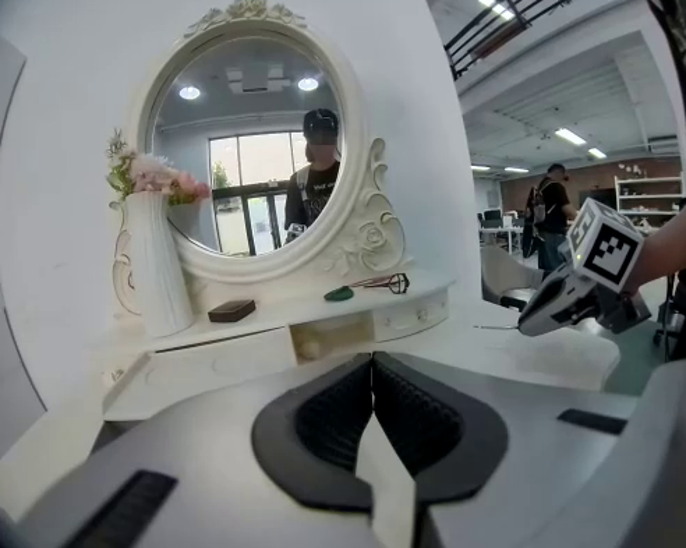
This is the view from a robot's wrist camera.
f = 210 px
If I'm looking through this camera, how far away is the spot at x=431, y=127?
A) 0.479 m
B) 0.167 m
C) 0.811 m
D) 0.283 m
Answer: A)
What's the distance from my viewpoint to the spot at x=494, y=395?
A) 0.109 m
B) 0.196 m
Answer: B)
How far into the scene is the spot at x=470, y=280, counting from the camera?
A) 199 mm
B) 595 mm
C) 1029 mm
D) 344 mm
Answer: B)
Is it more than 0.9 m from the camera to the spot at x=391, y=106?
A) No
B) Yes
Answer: A)
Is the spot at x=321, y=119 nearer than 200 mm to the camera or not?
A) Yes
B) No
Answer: B)
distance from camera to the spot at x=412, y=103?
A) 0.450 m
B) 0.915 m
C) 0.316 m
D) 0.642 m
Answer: A)
